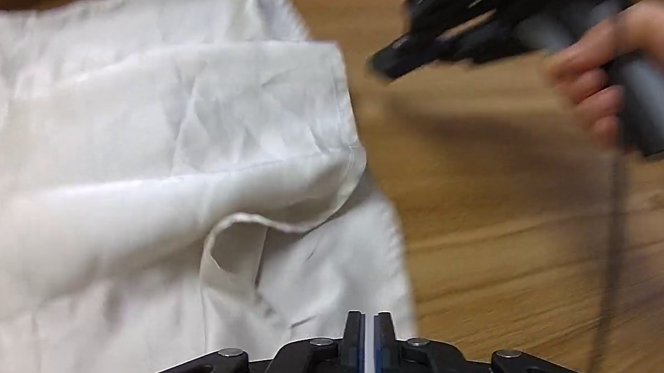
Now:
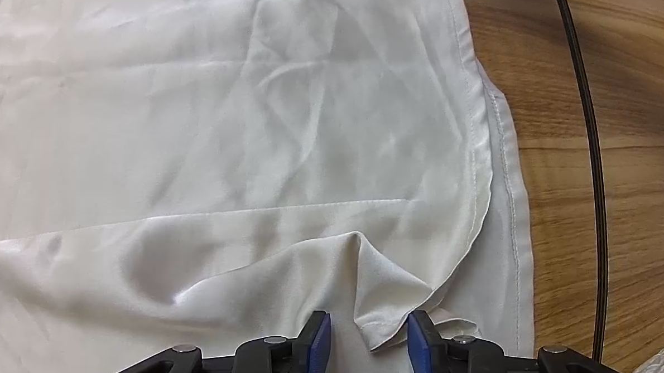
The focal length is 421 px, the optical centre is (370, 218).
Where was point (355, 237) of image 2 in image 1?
moved
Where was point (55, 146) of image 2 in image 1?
[34, 257]
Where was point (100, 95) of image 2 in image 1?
[67, 216]
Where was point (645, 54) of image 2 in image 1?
[555, 130]
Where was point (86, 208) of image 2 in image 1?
[60, 308]
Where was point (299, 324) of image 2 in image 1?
out of view
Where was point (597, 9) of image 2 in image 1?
[504, 95]
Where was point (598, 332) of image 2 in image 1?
out of view
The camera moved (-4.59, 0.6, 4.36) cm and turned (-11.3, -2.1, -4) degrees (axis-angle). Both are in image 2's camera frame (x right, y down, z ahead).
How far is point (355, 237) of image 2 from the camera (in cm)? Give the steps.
In image 1: it moved, so can't triangulate
Depth by eye ~ 18.4 cm
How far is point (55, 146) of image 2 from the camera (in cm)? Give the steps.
In image 1: (34, 257)
Lens distortion: too large to triangulate
Depth by eye ~ 16.6 cm
